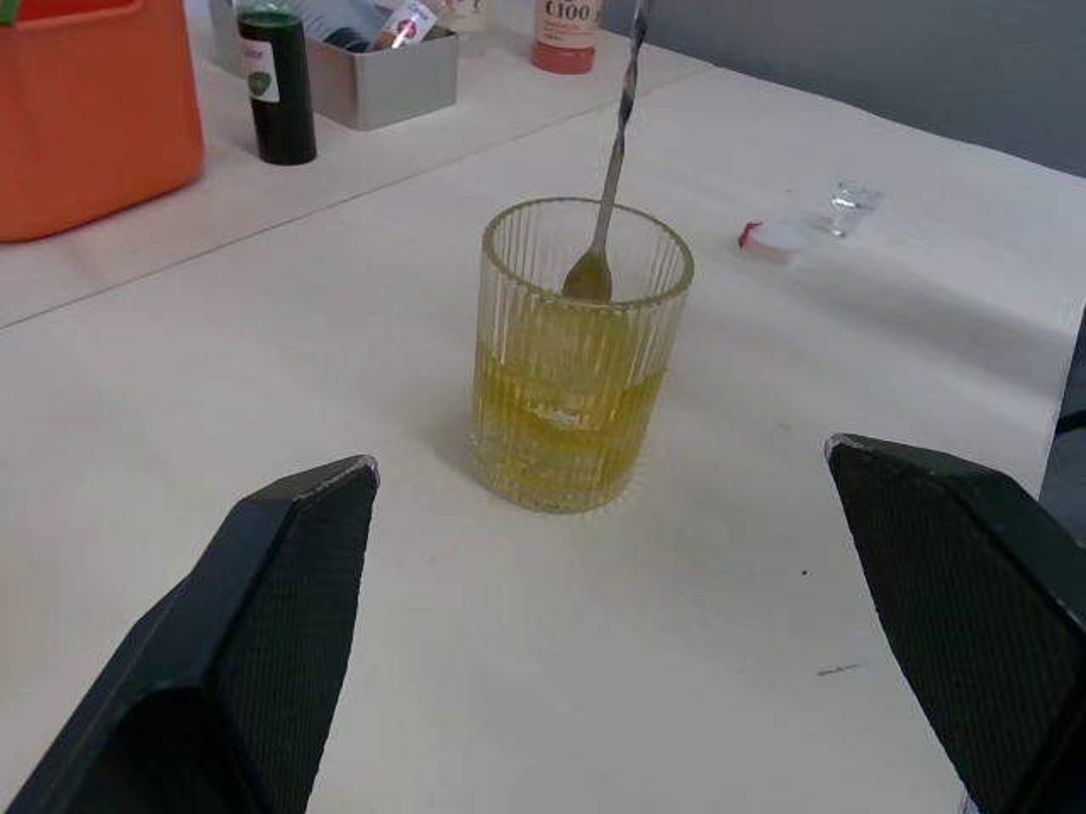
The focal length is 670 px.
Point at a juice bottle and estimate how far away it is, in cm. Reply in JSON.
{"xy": [570, 51], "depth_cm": 61.8}
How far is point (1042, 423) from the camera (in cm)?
32.0
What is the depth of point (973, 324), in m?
0.378
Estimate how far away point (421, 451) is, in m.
0.267
